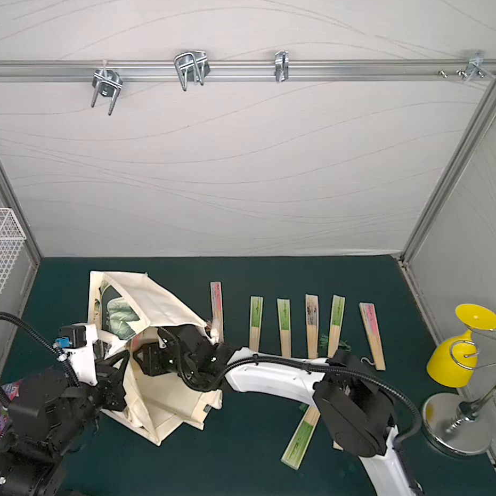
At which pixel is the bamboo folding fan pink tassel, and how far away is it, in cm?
(310, 302), 112.4 cm
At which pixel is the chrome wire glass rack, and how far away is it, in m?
(468, 431), 0.880 m
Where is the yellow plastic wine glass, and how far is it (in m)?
(452, 360), 0.687 m
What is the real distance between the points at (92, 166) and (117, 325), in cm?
54.9
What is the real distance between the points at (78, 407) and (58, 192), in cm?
72.4
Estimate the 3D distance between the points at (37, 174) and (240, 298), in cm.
64.7
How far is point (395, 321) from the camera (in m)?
1.091
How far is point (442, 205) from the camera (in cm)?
110.2
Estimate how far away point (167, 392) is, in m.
0.835
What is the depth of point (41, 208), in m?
1.122
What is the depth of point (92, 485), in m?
0.848
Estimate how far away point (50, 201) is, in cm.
110.2
